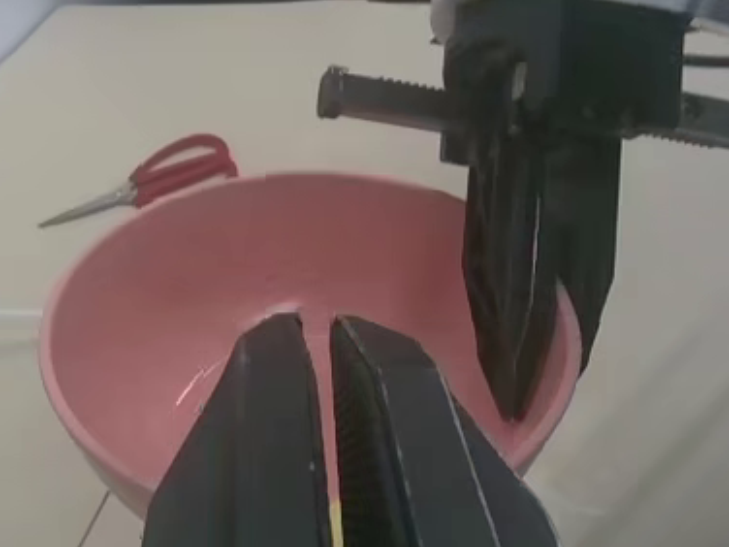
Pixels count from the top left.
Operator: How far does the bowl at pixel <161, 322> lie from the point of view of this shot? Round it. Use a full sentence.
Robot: Along the camera's viewing axis, the bowl at pixel <161, 322> is 22 centimetres out.
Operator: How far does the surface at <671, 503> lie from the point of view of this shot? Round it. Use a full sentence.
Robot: Along the camera's viewing axis, the surface at <671, 503> is 33 centimetres out.
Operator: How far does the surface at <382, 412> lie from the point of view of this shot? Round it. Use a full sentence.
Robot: Along the camera's viewing axis, the surface at <382, 412> is 7 centimetres out.
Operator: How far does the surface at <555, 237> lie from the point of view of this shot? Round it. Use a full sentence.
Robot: Along the camera's viewing axis, the surface at <555, 237> is 19 centimetres out.
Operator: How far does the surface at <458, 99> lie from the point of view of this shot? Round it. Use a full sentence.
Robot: Along the camera's viewing axis, the surface at <458, 99> is 22 centimetres out.
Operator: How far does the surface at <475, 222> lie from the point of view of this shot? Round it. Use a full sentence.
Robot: Along the camera's viewing axis, the surface at <475, 222> is 20 centimetres out.
